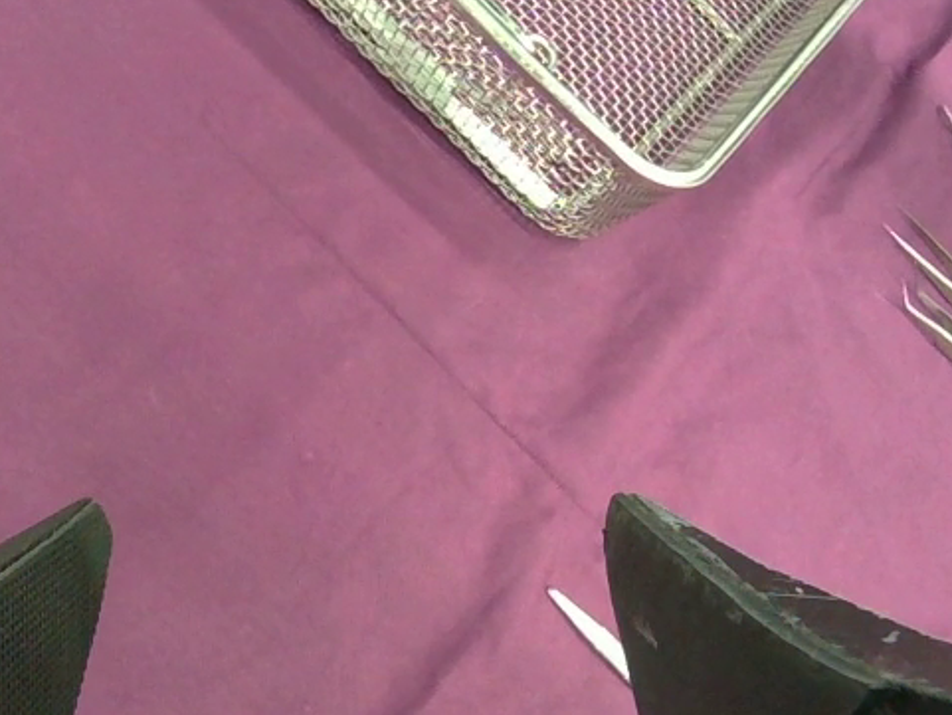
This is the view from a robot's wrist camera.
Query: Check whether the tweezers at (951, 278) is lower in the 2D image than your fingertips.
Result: no
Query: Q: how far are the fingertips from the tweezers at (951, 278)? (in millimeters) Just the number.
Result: 405
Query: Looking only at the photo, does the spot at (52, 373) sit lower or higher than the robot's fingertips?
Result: higher
